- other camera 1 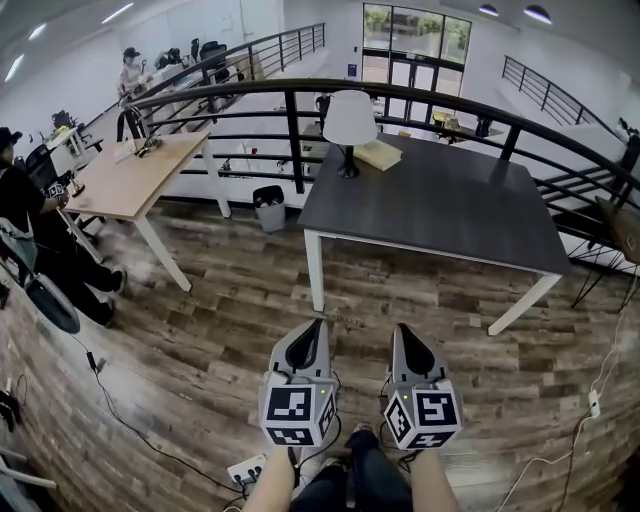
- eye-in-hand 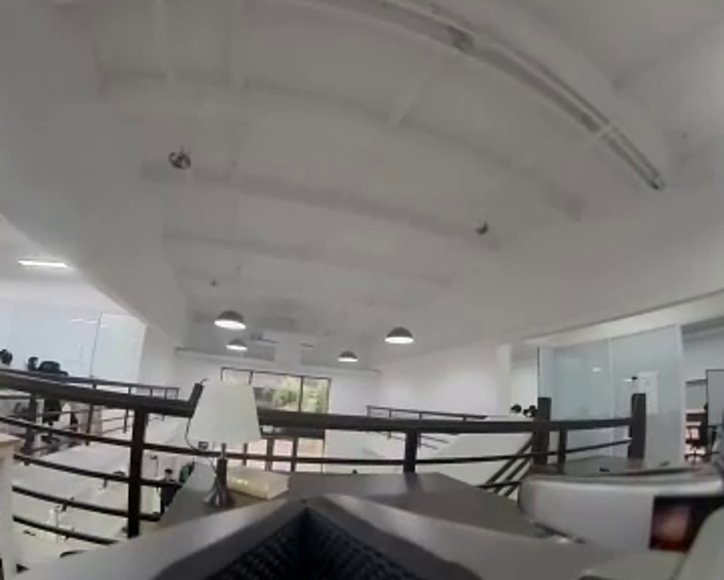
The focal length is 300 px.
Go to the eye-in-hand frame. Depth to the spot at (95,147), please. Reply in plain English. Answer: Roughly 2.20 m from the viewpoint.
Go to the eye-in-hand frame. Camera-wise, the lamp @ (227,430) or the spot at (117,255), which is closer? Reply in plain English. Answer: It's the lamp @ (227,430).
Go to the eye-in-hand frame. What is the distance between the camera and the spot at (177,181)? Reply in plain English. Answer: It's 3.31 m away.
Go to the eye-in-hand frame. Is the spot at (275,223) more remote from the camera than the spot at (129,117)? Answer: Yes
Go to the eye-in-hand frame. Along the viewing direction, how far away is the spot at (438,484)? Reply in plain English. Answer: About 1.24 m.
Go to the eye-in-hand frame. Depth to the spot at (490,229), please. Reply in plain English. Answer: Depth: 4.44 m.
